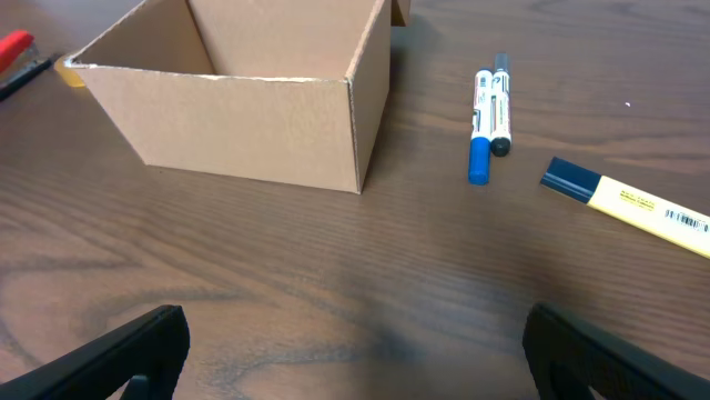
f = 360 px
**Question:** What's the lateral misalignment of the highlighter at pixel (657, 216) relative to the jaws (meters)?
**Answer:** 0.195 meters to the right.

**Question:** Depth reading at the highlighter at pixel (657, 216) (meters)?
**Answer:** Roughly 0.228 meters.

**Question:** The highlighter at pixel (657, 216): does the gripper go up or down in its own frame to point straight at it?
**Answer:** Down.

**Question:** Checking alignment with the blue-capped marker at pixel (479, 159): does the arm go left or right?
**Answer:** Right.

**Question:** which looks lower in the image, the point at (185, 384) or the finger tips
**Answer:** The point at (185, 384).

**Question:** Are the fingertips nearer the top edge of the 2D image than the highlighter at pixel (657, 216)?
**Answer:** No.

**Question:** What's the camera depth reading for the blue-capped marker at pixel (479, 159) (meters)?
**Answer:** Roughly 0.269 meters.

